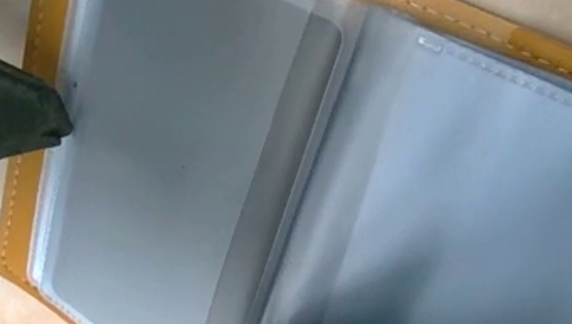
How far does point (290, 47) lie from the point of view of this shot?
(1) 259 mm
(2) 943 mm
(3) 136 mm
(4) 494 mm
(3) 136 mm
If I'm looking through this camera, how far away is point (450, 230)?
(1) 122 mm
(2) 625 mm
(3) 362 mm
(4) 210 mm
(1) 122 mm
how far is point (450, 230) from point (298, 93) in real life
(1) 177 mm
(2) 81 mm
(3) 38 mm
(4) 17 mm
(3) 38 mm
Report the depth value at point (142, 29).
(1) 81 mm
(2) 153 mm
(2) 153 mm
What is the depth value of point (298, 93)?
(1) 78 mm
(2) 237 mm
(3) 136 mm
(3) 136 mm
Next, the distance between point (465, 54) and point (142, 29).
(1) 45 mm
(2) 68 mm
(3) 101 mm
(2) 68 mm
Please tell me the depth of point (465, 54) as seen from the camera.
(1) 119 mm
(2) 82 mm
(1) 119 mm
